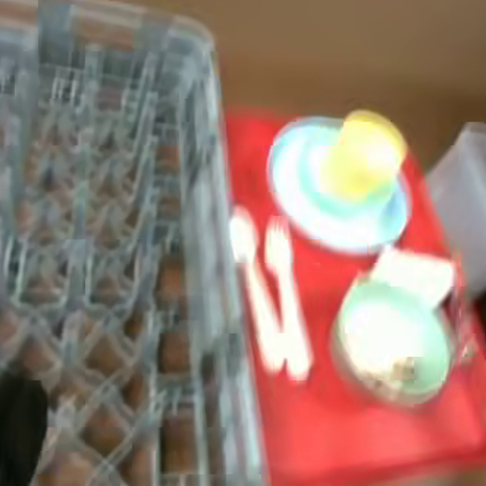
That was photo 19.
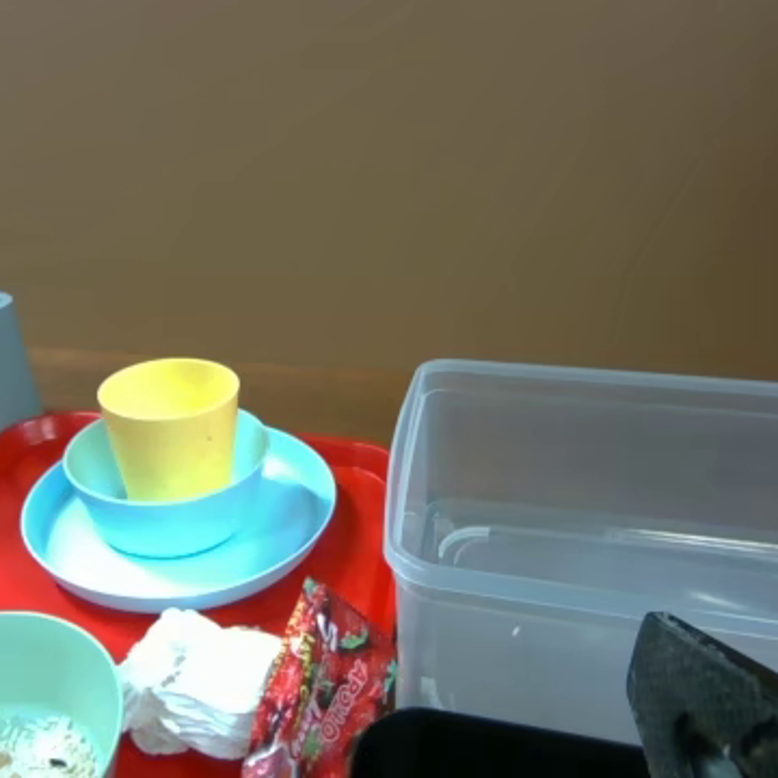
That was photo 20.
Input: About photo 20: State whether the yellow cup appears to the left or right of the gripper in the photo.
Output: Left
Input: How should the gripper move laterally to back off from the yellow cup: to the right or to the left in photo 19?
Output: Left
